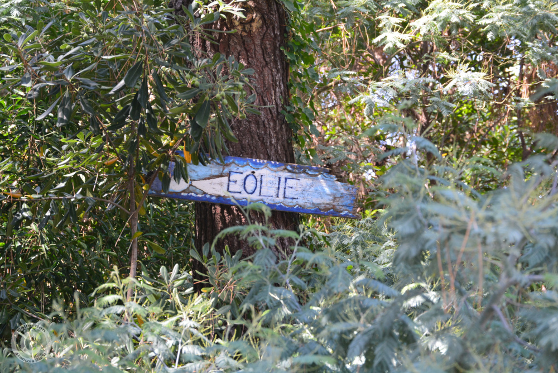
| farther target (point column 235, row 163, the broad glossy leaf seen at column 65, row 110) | point column 235, row 163 |
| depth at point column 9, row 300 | 239cm |
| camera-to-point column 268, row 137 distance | 247cm |
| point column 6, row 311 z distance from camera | 241cm |
